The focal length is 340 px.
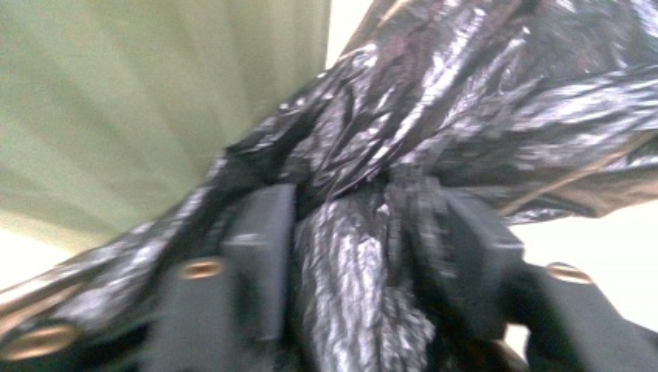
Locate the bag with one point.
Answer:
(467, 101)

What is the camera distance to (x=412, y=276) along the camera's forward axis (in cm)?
8.9

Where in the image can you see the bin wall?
(141,101)

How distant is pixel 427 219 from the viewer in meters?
0.093

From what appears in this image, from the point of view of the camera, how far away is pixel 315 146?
11.5 centimetres
